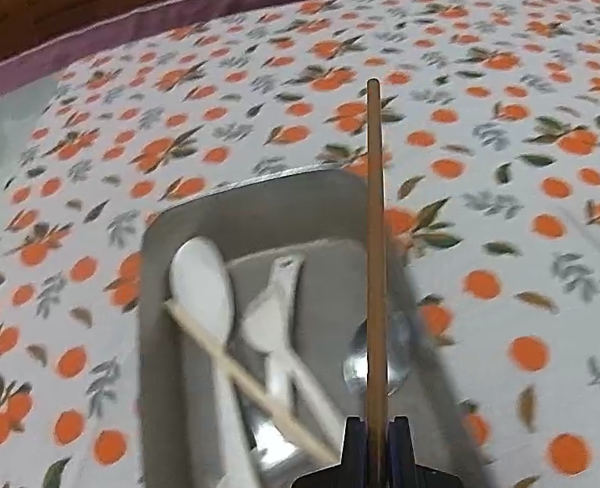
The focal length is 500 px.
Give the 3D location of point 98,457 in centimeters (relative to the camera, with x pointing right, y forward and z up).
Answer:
(-10.9, 22.7, -10.6)

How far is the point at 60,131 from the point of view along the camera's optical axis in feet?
1.563

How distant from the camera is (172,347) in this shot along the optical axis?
24.8 cm

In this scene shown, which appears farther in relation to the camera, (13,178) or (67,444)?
(13,178)

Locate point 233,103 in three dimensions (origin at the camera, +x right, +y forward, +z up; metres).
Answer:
(-0.062, 0.437, 0.128)

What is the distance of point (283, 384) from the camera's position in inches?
8.49

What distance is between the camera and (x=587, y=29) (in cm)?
49.2

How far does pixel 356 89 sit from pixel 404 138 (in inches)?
3.44

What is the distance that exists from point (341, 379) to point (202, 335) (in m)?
0.073

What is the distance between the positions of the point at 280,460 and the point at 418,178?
0.689 ft

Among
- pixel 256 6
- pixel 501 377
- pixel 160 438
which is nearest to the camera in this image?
pixel 160 438

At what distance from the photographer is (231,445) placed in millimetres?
203

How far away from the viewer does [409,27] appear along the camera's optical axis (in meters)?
0.510

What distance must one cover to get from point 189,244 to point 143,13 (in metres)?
1.005

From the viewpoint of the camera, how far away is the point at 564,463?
0.609ft

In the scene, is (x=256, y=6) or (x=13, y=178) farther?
(x=256, y=6)

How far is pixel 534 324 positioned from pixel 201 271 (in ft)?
0.597

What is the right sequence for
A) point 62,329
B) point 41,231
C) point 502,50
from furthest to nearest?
point 502,50
point 41,231
point 62,329

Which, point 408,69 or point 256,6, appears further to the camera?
point 256,6

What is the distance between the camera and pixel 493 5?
551 mm

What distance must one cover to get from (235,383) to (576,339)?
17.7 cm

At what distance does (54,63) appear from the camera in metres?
0.975

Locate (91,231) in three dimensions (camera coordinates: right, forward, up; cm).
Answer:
(-15.7, 34.9, 1.3)
